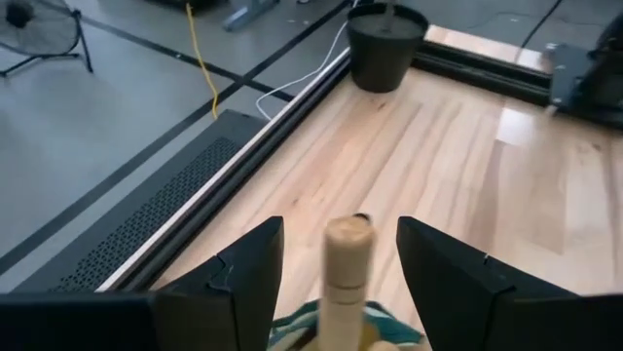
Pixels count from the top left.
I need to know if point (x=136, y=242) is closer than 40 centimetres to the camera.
No
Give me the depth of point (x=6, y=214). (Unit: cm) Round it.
About 131 centimetres
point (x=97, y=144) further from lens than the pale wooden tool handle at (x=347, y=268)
Yes
